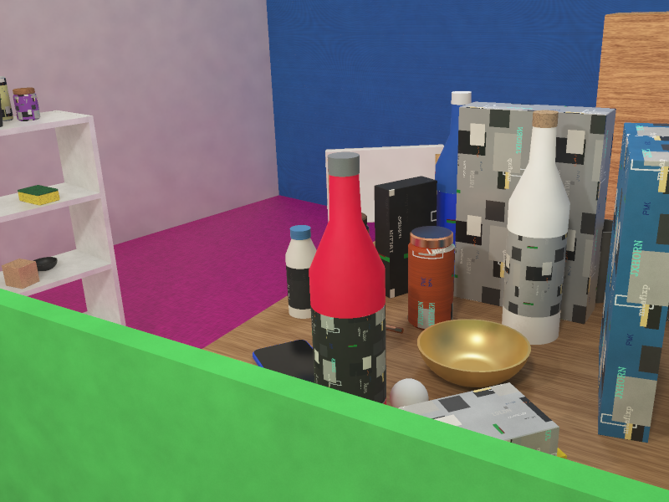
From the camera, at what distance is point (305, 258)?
96.2 cm

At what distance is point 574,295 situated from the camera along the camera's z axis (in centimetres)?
93.9

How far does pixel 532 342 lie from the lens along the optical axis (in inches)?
35.18

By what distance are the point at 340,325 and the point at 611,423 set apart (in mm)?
305

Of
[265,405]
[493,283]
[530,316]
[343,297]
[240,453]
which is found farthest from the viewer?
[493,283]

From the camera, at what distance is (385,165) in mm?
2369

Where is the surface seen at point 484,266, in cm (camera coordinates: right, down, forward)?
(22.4, 2.3, 100.2)

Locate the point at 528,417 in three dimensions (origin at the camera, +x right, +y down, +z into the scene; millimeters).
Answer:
(179, 154, 618)

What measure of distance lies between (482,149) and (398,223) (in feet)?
0.547

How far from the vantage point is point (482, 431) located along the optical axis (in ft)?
1.974

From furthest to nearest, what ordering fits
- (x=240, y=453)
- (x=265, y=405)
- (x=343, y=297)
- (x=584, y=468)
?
(x=343, y=297) → (x=240, y=453) → (x=265, y=405) → (x=584, y=468)

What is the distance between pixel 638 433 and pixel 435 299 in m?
0.312

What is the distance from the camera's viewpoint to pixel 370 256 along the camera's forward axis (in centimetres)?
64.6

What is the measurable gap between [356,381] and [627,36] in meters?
2.340

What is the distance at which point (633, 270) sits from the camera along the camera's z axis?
637 millimetres

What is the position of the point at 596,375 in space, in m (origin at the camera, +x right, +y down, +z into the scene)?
(0.319, 0.151, 0.817)

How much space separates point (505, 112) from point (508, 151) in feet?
0.177

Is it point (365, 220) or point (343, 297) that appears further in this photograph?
point (365, 220)

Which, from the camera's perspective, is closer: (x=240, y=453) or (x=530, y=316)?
(x=240, y=453)

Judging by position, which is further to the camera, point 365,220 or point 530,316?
point 365,220

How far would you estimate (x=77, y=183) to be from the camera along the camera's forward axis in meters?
2.312

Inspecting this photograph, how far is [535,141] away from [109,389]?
0.587 meters

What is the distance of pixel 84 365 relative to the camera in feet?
1.610
